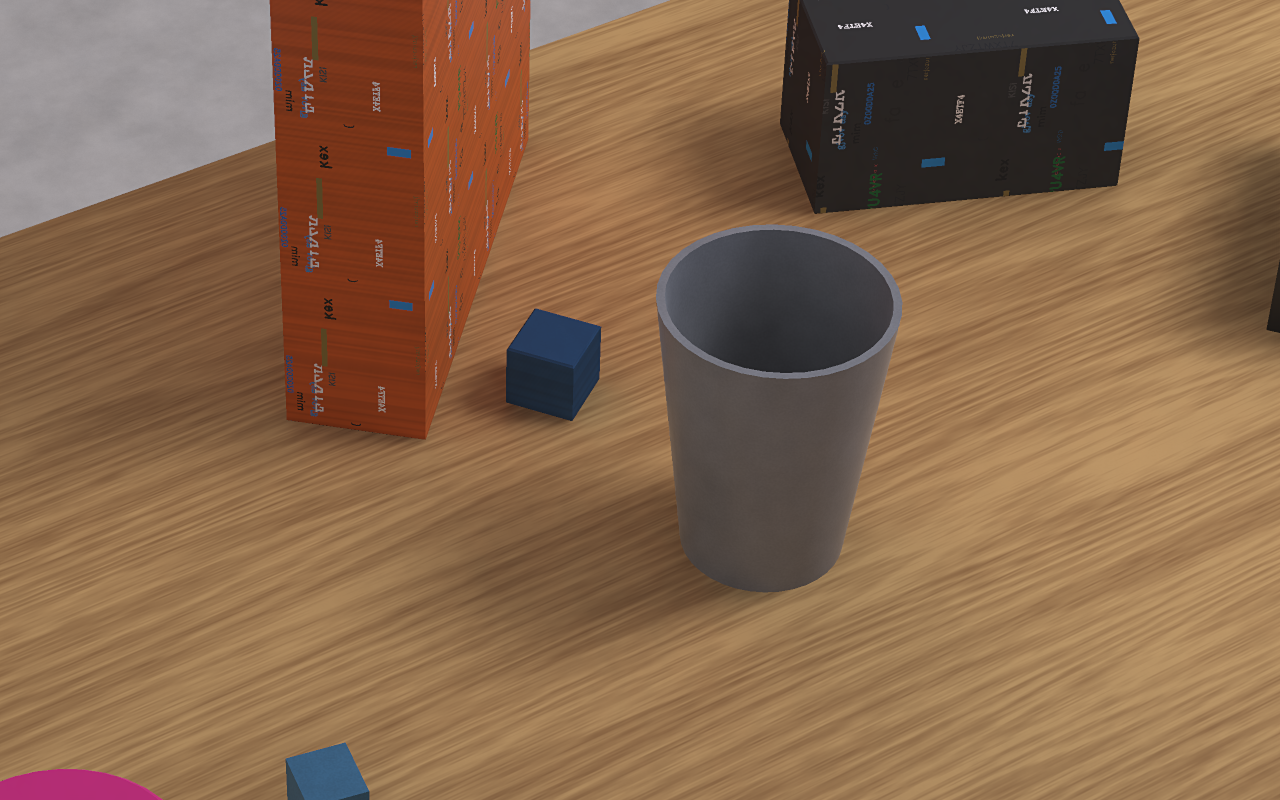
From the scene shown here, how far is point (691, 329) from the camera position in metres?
1.230

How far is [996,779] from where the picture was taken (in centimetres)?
117.7

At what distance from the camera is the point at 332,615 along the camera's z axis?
1.226 m

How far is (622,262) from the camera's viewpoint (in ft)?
4.539

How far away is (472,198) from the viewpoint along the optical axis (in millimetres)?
1326

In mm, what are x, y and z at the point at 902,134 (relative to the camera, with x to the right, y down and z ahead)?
(104, -105, 1393)

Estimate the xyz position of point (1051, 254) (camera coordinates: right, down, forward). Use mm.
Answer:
(163, -58, 1397)

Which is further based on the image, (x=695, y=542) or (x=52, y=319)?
(x=52, y=319)

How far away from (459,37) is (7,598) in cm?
25.3

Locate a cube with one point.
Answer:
(553,364)

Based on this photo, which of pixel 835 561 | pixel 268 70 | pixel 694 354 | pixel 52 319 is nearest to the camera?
pixel 694 354

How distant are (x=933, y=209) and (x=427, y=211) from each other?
0.264 meters

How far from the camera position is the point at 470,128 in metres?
1.300

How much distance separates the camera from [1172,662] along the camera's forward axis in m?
1.222

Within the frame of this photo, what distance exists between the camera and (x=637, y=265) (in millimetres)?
1382

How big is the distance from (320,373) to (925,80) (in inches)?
10.71

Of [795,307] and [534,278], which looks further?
[534,278]

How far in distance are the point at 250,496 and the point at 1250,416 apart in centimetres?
37.5
